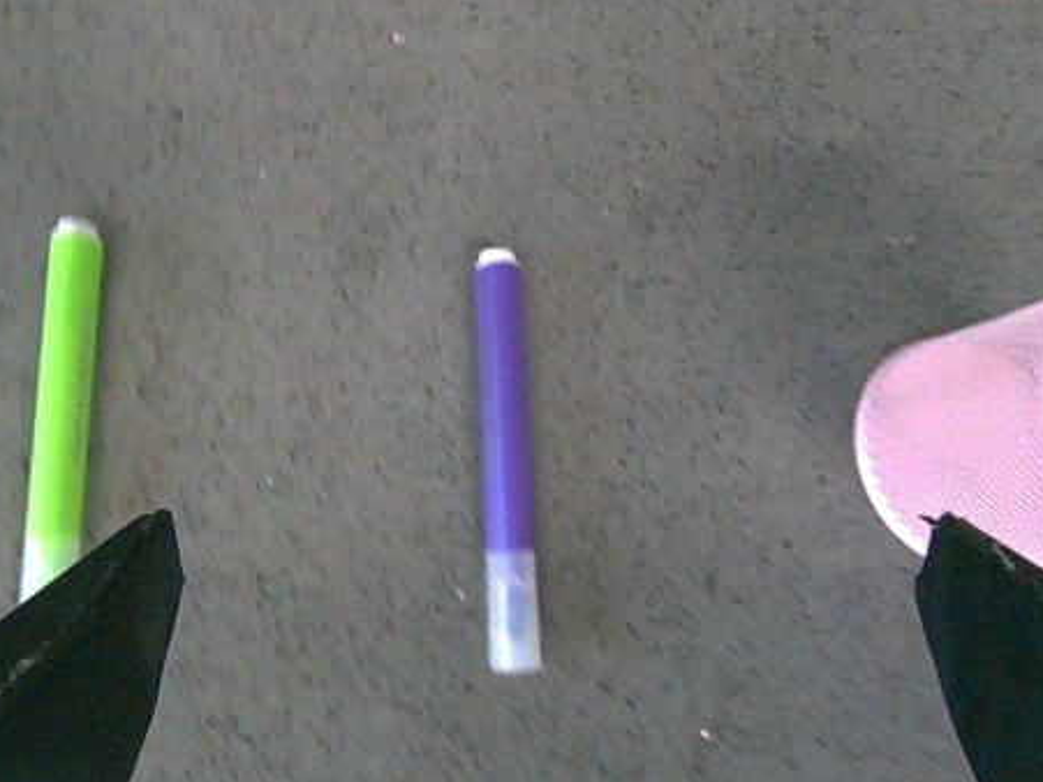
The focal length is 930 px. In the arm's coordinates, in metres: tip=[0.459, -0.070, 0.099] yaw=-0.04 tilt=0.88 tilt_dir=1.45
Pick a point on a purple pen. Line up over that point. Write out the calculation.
Purple pen: pixel (507, 412)
Going straight down, the gripper lands at: (414, 646)
Gap right in the picture ≈ 0.026 m
Gap up in the picture ≈ 0.070 m
Picture right, in the arm's axes = (cos(yaw), sin(yaw)) = (cos(-0.04), sin(-0.04)) = (0.999, -0.040)
Picture up, in the arm's axes = (-sin(yaw), cos(yaw)) = (0.040, 0.999)
Move = gap right × picture right + gap up × picture up = 0.026 × (0.999, -0.040) + 0.070 × (0.040, 0.999) = (0.029, 0.069) m
Target = tip + move = (0.459, -0.070) + (0.029, 0.069) = (0.488, -0.001) m
Distance to move = √(0.029² + 0.069²) = 0.075 m
Lined up already (within 0.02 m)? 0.075 ≥ 0.02, so no
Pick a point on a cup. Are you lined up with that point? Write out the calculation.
Cup: pixel (1014, 436)
Going straight down, the gripper lands at: (414, 646)
Gap right in the picture ≈ 0.151 m
Gap up in the picture ≈ 0.052 m
Picture right, in the arm's axes = (cos(yaw), sin(yaw)) = (cos(-0.04), sin(-0.04)) = (0.999, -0.040)
Picture up, in the arm's axes = (-sin(yaw), cos(yaw)) = (0.040, 0.999)
Move = gap right × picture right + gap up × picture up = 0.151 × (0.999, -0.040) + 0.052 × (0.040, 0.999) = (0.153, 0.046) m
Target = tip + move = (0.459, -0.070) + (0.153, 0.046) = (0.612, -0.024) m
Distance to move = √(0.153² + 0.046²) = 0.160 m
Lined up (within 0.02 m)? 0.160 ≥ 0.02, so no
